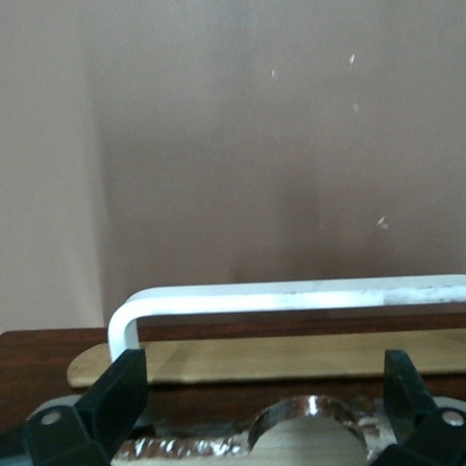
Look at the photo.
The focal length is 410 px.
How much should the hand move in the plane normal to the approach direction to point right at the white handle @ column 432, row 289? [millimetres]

The gripper should go 70 mm to the right and 32 mm up.

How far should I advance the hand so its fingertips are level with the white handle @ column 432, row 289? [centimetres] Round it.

About 1 cm.

